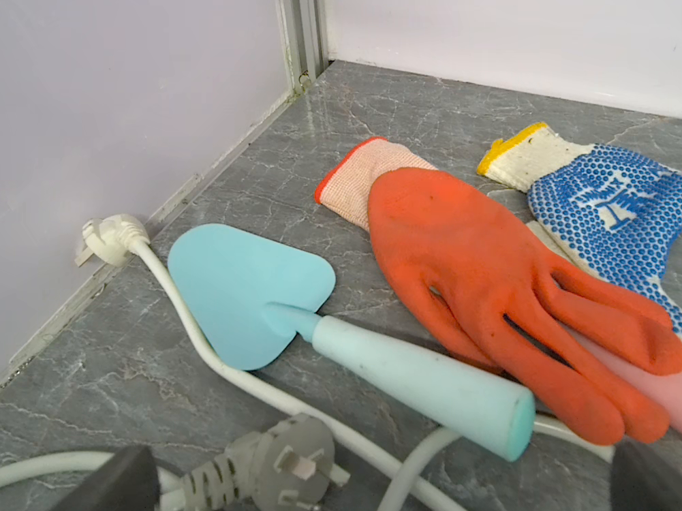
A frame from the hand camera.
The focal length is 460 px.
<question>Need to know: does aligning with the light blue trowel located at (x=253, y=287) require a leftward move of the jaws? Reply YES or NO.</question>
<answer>YES</answer>
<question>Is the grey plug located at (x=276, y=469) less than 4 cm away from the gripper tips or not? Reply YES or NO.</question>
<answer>NO</answer>
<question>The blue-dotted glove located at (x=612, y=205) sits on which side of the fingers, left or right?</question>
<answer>right</answer>
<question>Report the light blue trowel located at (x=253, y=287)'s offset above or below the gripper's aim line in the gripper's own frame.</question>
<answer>down by 5.7 cm</answer>
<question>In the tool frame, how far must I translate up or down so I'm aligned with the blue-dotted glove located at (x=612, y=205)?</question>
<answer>down by 3.8 cm</answer>
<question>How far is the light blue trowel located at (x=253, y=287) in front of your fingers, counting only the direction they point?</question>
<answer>14.2 cm</answer>
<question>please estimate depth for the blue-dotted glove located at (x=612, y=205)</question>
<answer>28.6 cm</answer>
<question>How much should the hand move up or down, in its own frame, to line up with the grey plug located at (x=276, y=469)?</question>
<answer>down by 6.6 cm</answer>
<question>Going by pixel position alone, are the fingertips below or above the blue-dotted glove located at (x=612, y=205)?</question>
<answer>below</answer>
